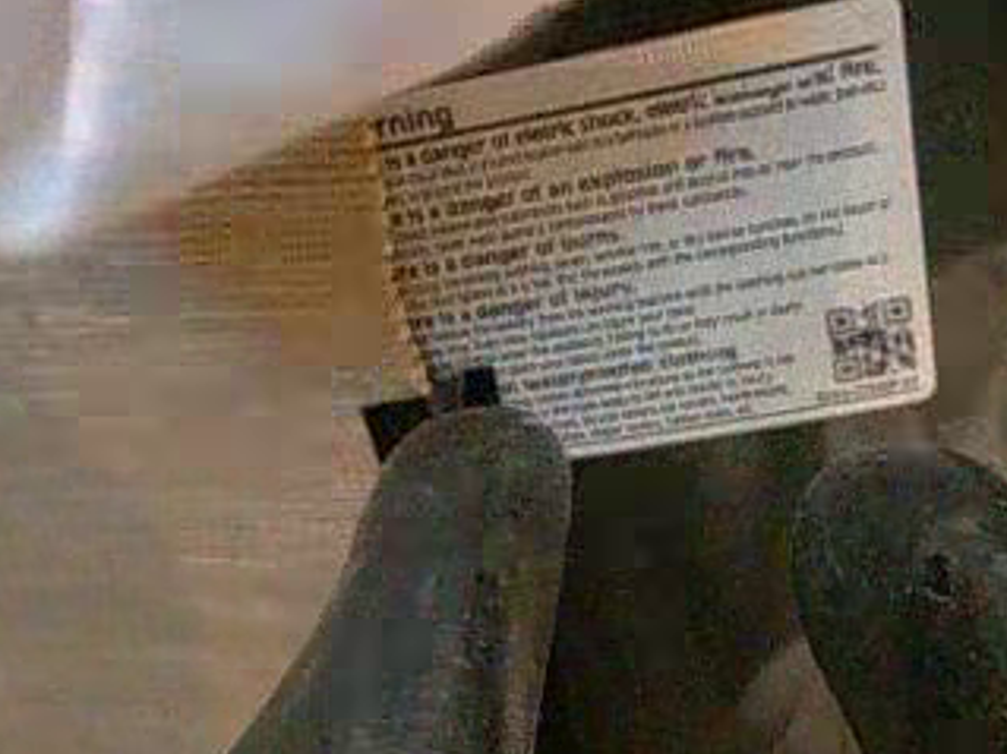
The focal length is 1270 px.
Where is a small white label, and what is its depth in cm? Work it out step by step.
Location: (664, 228)
Edge pixels: (397, 281), (917, 194)
Size in the image = √((917 − 397)² + (281 − 194)²) = 527 px
Real size ≈ 5.5 cm
Depth = focal length × real size / size in the image = 1270 × 5.5 / 527 = 13.3 cm
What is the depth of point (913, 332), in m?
0.135
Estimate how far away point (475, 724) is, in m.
0.063
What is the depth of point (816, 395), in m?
0.139
